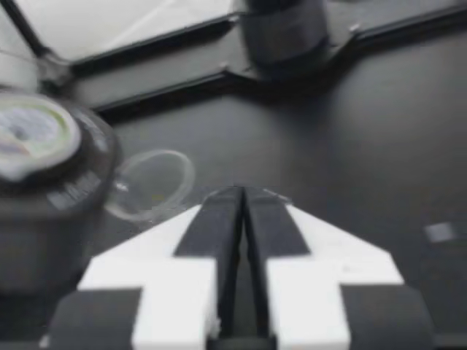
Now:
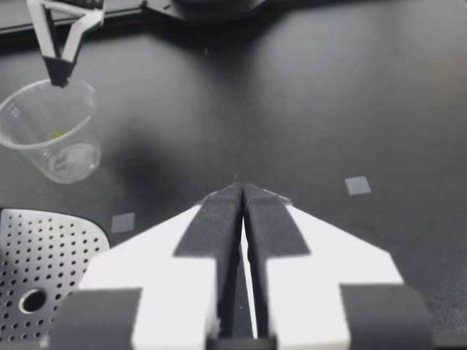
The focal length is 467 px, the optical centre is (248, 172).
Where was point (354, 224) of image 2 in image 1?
[443, 271]
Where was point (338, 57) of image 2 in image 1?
[413, 101]
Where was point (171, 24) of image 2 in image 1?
[250, 83]
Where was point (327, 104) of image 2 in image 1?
[405, 150]
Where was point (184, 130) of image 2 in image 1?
[271, 186]
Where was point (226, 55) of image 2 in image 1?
[303, 109]
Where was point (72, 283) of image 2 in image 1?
hidden
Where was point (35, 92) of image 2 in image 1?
[140, 166]
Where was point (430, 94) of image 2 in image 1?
out of view
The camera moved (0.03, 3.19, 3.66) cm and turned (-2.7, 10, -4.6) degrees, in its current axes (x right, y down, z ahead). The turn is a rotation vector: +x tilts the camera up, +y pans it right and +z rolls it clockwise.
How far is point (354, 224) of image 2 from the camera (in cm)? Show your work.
In image 1: (443, 271)
Lens distortion: small
Without the rotation = (443, 271) rotated by (2.7, -10, 4.6) degrees = (345, 255)
Parallax in y = 255 - 224 = 31 px
Pixels from centre = 255 - 172 = 83 px
Depth = (focal length * move down - pixels from centre * move ahead) / parallax = (467 * 3.19 - 83 * 3.66) / 31 = (1489.73 - 303.78) / 31 = 1185.95 / 31 = 38.3 cm
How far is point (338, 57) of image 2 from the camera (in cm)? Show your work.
In image 1: (413, 101)
Lens distortion: small
Without the rotation = (413, 101) rotated by (2.7, -10, 4.6) degrees = (332, 92)
Parallax in y = 92 - 57 = 35 px
Pixels from centre = 92 - 172 = -80 px
Depth = (focal length * move down - pixels from centre * move ahead) / parallax = (467 * 3.19 - (-80) * 3.66) / 35 = (1489.73 - (-292.8)) / 35 = 1782.53 / 35 = 50.9 cm
